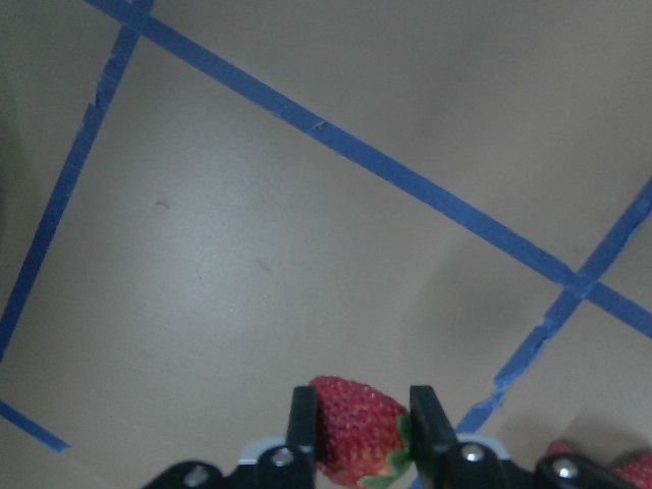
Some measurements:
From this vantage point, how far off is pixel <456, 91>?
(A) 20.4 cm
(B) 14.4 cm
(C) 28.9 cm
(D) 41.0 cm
(A)
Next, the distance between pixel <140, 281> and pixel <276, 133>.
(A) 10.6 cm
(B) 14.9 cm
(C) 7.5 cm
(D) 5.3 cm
(A)
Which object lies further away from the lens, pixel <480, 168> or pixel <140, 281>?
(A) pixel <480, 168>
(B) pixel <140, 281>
(B)
